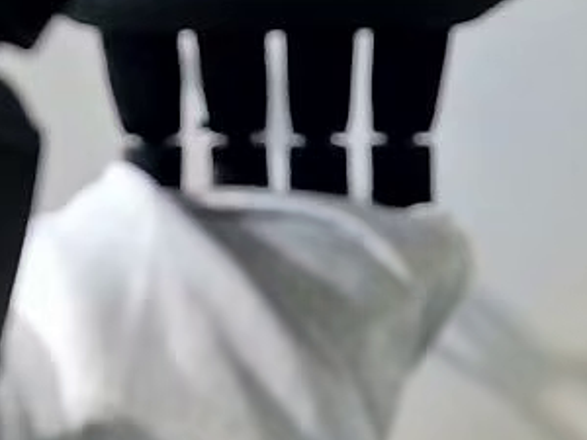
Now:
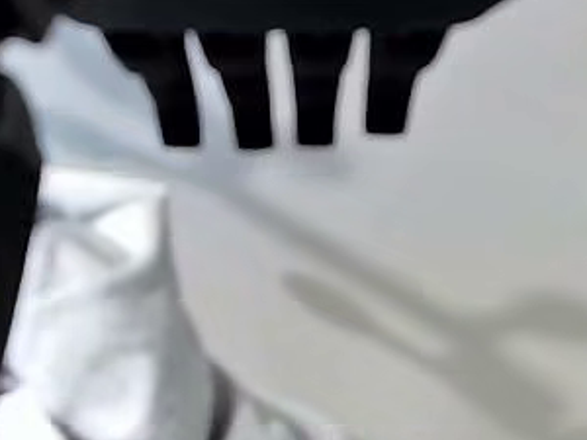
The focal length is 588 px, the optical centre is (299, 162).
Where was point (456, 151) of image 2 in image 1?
out of view
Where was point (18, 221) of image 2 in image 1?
on the gripper
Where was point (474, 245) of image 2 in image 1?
out of view
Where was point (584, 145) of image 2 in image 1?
out of view
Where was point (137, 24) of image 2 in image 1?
on the gripper
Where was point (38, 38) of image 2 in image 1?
on the gripper
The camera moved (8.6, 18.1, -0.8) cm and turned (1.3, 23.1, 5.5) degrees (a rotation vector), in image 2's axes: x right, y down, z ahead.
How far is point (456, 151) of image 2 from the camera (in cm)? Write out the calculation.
In image 1: out of view, so can't triangulate
Depth ≈ 46.8 cm
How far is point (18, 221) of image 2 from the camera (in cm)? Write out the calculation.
In image 1: it moves with the camera, so can't triangulate
Depth ≈ 7.8 cm
